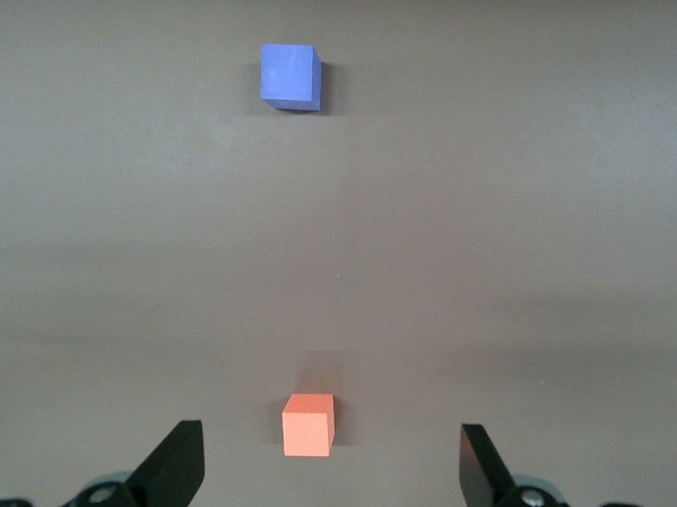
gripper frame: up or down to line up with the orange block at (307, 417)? down
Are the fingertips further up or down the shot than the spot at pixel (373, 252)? down
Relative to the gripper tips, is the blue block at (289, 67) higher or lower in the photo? higher
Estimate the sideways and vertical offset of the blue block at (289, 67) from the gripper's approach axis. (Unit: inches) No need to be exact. left 3 in; up 10 in
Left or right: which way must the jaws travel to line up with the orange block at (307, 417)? left
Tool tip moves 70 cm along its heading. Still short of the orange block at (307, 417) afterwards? no
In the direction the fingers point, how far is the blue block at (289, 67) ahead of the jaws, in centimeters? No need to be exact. 36 cm
